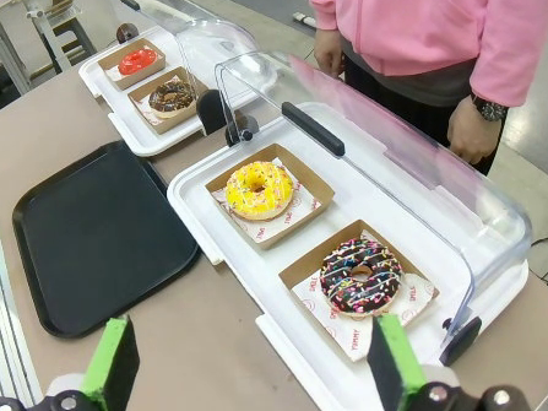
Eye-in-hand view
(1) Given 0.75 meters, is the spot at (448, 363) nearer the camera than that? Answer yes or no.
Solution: yes
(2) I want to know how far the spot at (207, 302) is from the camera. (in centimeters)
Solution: Its depth is about 54.7 centimeters.
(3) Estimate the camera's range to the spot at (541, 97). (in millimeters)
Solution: About 1815 millimeters from the camera.
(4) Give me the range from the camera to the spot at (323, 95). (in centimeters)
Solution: 53.0 centimeters, roughly.
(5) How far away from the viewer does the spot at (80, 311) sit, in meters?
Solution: Roughly 0.568 meters from the viewpoint.
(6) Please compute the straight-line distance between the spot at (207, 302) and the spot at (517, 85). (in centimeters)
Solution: Roughly 48.9 centimeters.
